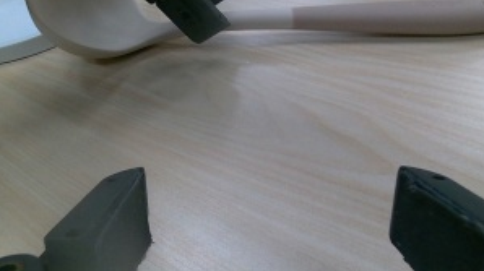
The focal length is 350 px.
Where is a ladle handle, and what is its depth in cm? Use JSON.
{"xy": [462, 17], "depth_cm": 19.8}
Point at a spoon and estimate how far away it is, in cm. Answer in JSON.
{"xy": [96, 25], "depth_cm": 23.6}
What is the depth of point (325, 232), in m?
0.15
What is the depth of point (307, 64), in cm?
21.3
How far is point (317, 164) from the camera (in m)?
0.17
